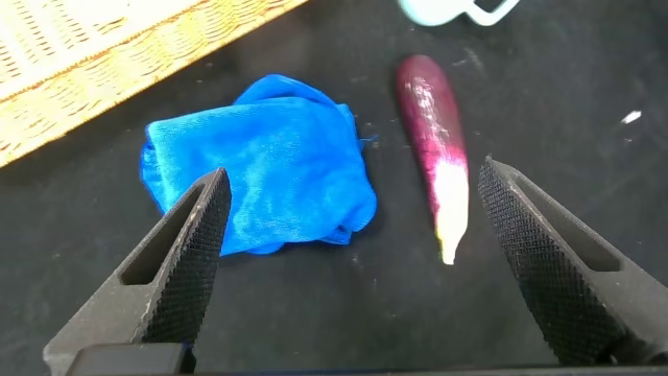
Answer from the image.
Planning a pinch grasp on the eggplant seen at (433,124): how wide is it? 35 millimeters
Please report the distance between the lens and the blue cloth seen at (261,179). 232 millimeters
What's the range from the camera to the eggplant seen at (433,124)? 265 millimeters
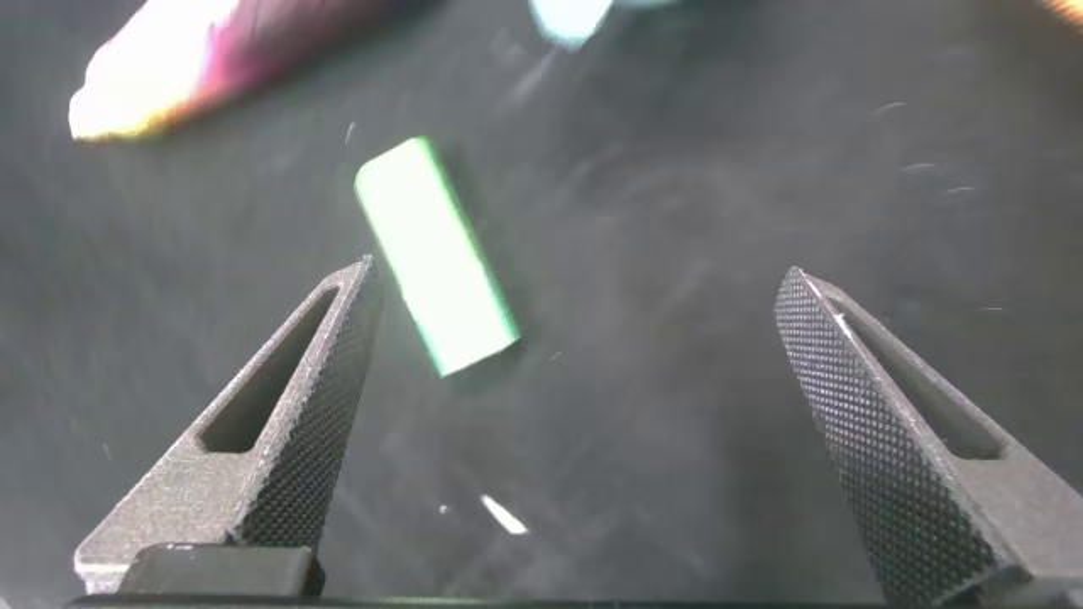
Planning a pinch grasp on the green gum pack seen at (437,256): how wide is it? 31 millimeters
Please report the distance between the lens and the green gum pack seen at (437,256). 195 millimeters
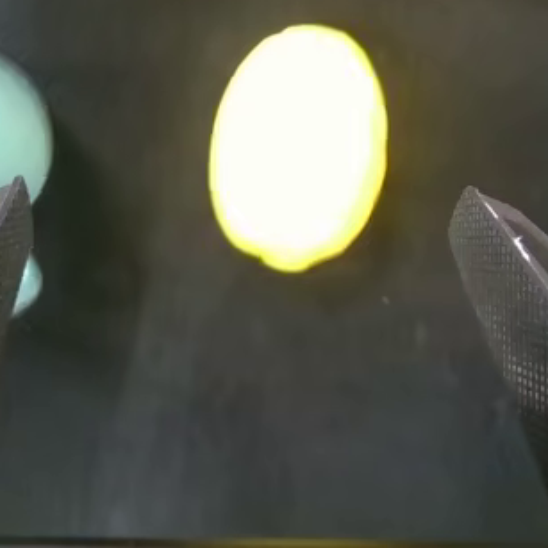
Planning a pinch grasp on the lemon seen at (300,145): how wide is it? 59 millimeters
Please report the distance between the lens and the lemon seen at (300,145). 190 millimeters
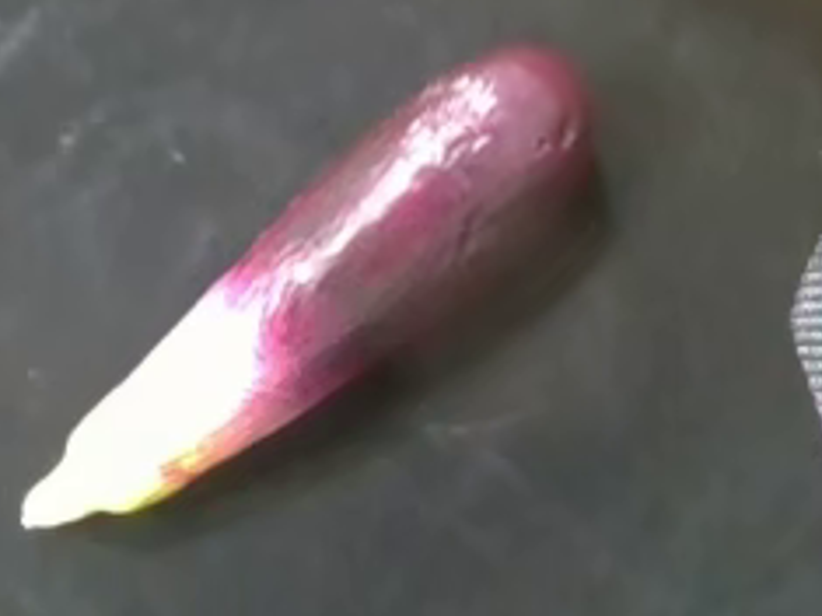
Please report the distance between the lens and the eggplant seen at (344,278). 257 millimeters
